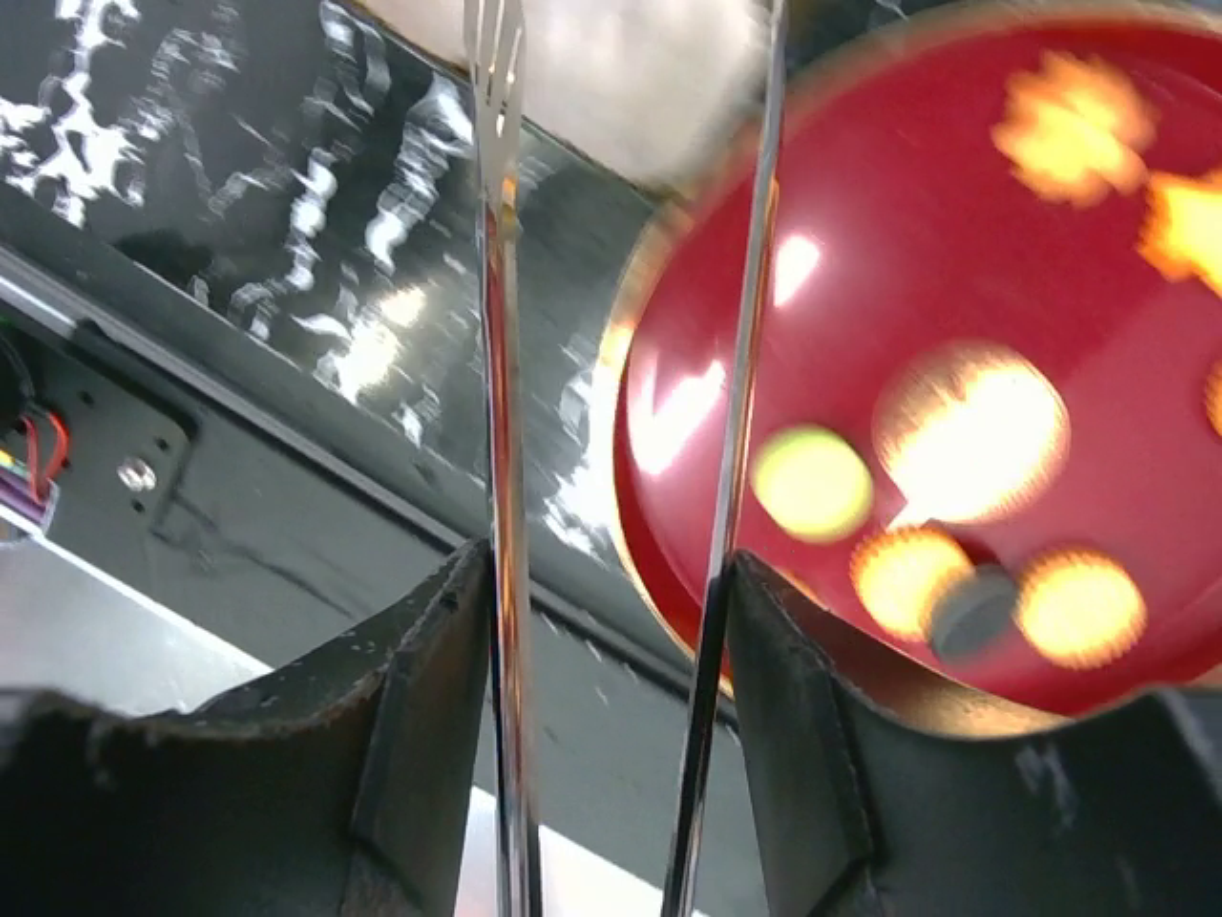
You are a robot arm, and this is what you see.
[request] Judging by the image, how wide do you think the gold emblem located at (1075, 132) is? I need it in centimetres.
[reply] Somewhere near 5.0 cm.
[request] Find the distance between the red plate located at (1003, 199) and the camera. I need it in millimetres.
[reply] Depth: 276 mm.
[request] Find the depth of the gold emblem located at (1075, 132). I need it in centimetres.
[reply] 25.5 cm, roughly.
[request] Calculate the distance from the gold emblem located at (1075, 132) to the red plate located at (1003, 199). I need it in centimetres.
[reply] Approximately 3.0 cm.
